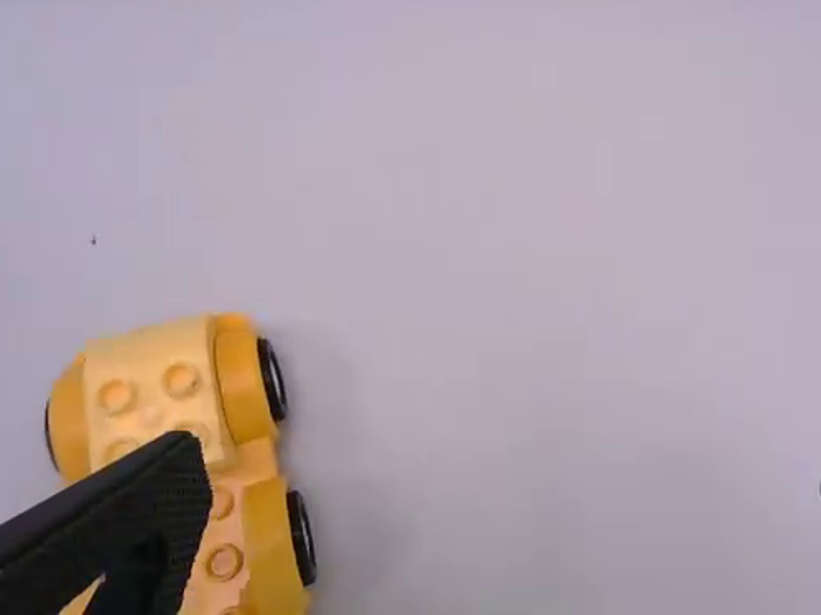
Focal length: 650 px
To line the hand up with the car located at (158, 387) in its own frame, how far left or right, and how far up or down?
9.5 cm left, 4.1 cm down
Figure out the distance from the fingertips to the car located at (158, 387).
Approximately 12.2 cm
